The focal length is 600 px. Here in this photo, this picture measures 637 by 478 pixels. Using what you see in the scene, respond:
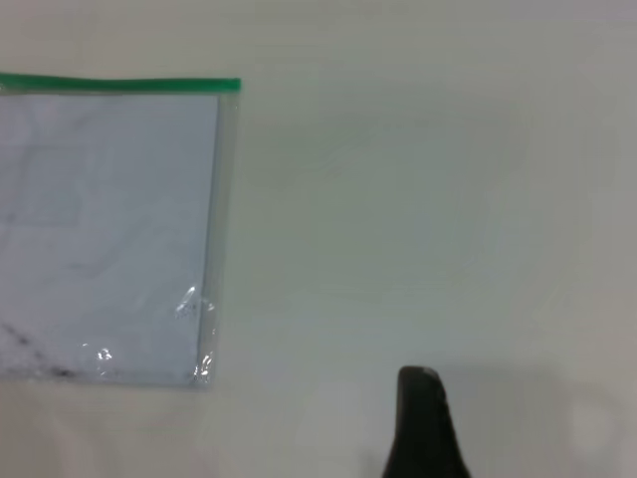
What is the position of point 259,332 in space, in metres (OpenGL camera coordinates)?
(-0.038, -0.062, -0.428)

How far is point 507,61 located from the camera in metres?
0.472

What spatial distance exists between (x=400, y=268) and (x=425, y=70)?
161mm

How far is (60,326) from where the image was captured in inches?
17.27

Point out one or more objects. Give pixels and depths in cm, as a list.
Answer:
- bag (109,229): 45.6 cm

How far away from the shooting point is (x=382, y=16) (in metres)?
0.490

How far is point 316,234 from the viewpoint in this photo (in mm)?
445

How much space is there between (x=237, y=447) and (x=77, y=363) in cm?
12.9

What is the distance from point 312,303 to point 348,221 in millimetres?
66

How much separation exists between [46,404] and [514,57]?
42.9 centimetres

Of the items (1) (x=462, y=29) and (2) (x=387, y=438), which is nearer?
(2) (x=387, y=438)

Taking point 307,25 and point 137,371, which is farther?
point 307,25

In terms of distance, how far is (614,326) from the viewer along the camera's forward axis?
0.414 m

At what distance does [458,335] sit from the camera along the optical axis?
0.419 metres

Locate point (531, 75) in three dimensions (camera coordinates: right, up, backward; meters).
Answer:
(0.167, 0.129, -0.467)

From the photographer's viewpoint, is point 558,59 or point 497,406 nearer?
point 497,406

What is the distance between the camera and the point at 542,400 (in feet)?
1.325

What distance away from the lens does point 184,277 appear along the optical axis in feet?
1.450
